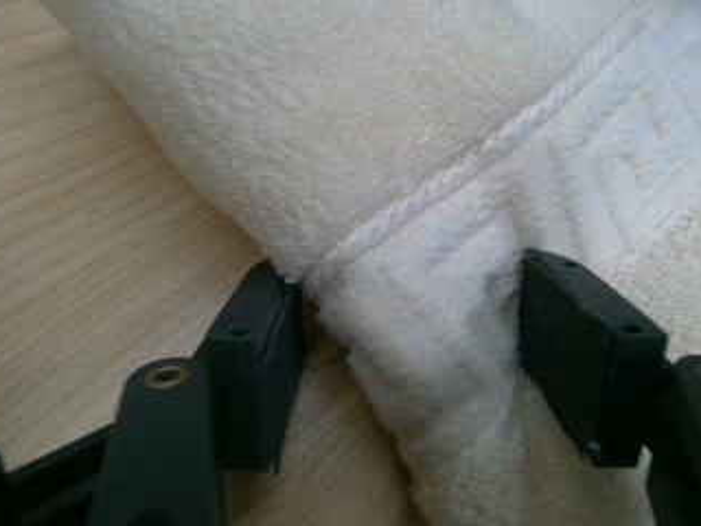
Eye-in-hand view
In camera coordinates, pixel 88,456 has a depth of 6 cm.
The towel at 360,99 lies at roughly 9 cm from the camera.
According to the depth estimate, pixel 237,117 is 8 cm from the camera.
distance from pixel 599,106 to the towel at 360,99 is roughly 7 cm
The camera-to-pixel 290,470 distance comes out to 10 cm.
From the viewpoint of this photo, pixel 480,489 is 8 cm away.
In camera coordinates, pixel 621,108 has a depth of 12 cm.
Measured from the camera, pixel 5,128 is 12 cm away.
